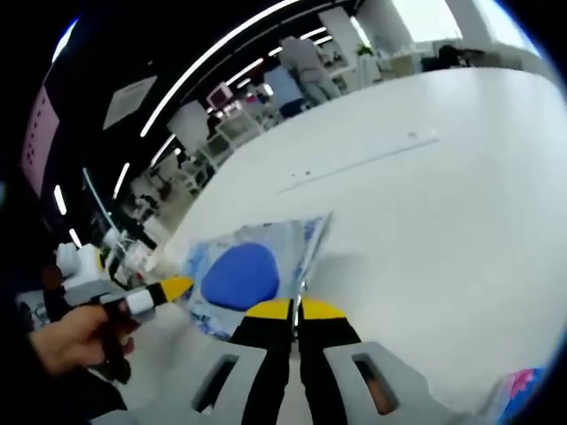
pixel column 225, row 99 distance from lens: 2618 mm
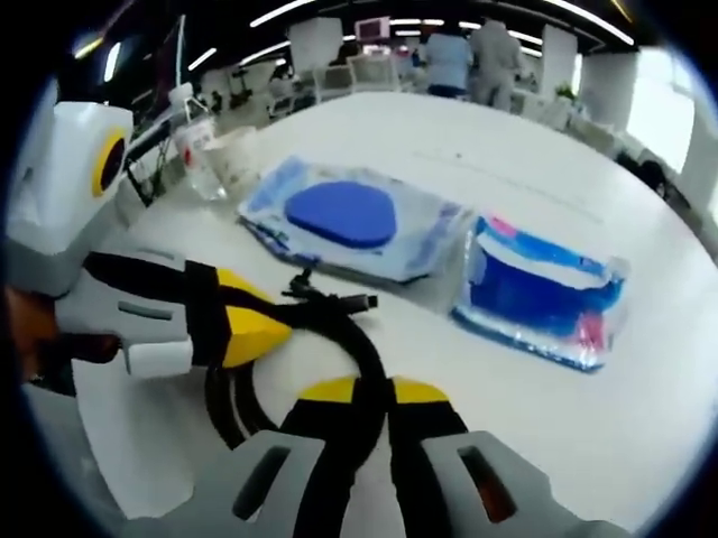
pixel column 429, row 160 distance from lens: 291 mm
